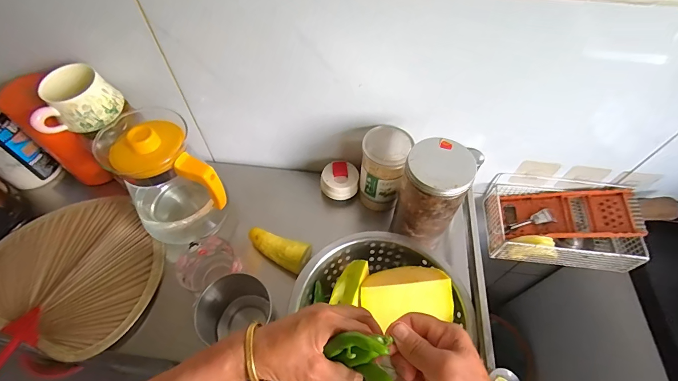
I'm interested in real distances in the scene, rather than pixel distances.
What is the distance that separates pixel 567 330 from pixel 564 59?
86.4 cm

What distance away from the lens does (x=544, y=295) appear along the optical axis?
40.92 inches

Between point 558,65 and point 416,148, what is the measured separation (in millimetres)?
979

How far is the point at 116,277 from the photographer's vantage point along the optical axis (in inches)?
22.90

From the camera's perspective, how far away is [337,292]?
0.513 meters

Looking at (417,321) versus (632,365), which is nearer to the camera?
(417,321)

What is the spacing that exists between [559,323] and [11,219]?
133.7cm

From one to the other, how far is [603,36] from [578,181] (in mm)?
705

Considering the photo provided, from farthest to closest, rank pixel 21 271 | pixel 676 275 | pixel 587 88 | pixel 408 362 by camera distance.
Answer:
pixel 587 88
pixel 676 275
pixel 21 271
pixel 408 362

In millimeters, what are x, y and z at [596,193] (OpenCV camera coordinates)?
(500, 5, 653)

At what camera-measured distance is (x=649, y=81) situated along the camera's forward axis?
1002mm

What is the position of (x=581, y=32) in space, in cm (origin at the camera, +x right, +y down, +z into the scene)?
(77.0, -50.1, 107.0)

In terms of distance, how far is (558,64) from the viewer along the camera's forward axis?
3.770 feet

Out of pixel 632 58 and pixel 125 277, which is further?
pixel 632 58

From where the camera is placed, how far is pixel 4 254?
0.592m

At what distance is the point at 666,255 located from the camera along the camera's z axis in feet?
3.066

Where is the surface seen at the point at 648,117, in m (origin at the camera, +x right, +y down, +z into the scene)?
(0.939, -0.221, 1.022)

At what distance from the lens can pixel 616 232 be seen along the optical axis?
23.89 inches

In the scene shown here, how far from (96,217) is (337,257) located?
47.3 cm

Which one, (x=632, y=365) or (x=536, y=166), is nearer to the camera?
(x=536, y=166)

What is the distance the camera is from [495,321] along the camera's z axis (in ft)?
3.964

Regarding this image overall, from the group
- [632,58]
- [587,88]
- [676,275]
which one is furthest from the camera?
[587,88]

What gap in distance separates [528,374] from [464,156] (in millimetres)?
921
